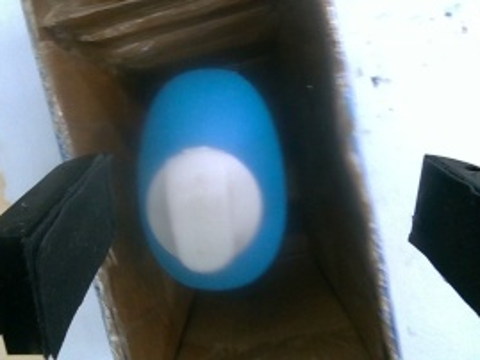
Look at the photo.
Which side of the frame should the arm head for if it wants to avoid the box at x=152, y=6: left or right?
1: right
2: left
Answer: 1
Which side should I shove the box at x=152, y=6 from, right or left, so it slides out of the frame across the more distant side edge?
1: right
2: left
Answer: 2
